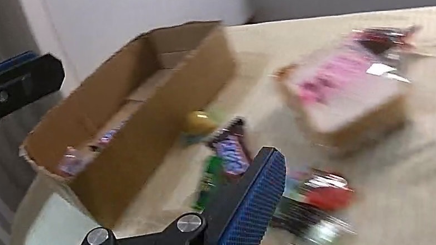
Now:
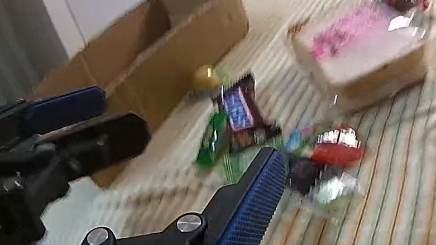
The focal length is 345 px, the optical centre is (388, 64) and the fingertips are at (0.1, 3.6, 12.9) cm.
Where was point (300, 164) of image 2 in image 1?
[292, 208]
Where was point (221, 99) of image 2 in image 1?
[214, 142]
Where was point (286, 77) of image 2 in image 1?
[276, 123]
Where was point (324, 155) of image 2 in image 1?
[313, 199]
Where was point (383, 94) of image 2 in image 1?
[368, 139]
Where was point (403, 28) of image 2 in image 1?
[385, 74]
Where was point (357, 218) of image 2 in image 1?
out of view
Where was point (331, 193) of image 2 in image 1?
[321, 235]
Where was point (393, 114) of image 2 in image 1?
[378, 158]
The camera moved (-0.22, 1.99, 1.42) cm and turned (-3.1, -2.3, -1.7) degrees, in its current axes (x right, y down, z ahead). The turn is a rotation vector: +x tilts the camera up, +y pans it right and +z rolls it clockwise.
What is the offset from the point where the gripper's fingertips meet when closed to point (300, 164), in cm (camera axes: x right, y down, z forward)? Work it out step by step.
In image 1: (292, 208)
Lens distortion: too large to triangulate
Depth by eye ≈ 19.3 cm
Right of the camera ≈ -5.2 cm
Down from the camera ≈ 5.9 cm
From the fingertips = (right, down, depth) − fingertips = (-5.2, 5.9, 19.3) − (0.1, 3.6, 12.9) = (-5.3, 2.3, 6.4) cm
Would closing now pinch that exact spot? no
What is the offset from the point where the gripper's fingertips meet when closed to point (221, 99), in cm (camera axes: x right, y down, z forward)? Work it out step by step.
In image 1: (214, 142)
Lens distortion: too large to triangulate
Depth by eye ≈ 24.7 cm
Right of the camera ≈ -13.1 cm
Down from the camera ≈ 2.7 cm
From the fingertips = (right, down, depth) − fingertips = (-13.1, 2.7, 24.7) − (0.1, 3.6, 12.9) = (-13.2, -0.9, 11.8) cm
Would closing now pinch that exact spot? no
